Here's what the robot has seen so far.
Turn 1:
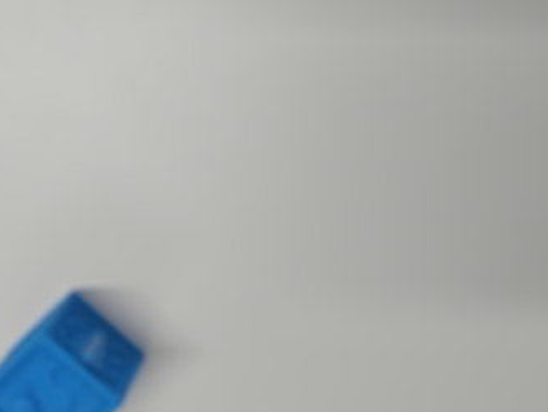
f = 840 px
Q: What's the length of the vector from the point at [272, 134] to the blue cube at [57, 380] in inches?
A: 6.2 inches
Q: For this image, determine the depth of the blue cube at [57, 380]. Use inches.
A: 16.0 inches
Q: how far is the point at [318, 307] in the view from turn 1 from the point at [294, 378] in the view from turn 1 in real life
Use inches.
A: 1.7 inches
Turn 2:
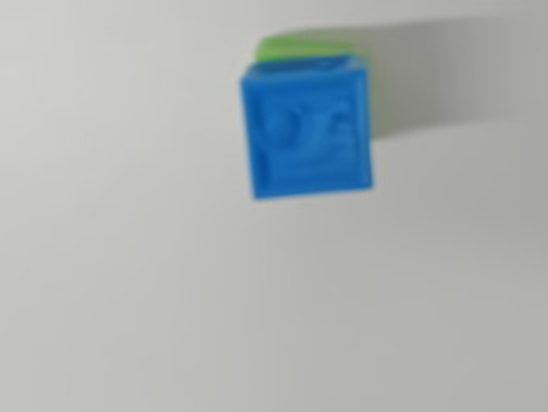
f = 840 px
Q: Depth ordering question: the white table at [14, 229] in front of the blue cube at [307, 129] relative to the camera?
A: no
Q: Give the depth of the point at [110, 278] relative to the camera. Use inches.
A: 19.4 inches
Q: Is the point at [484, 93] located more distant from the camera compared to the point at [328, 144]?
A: yes
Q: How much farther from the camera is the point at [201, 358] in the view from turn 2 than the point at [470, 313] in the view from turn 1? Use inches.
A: 2.6 inches
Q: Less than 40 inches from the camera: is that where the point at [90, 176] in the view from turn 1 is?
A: yes
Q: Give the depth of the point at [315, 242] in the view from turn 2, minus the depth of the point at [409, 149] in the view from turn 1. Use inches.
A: 2.5 inches
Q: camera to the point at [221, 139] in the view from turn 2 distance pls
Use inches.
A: 18.4 inches
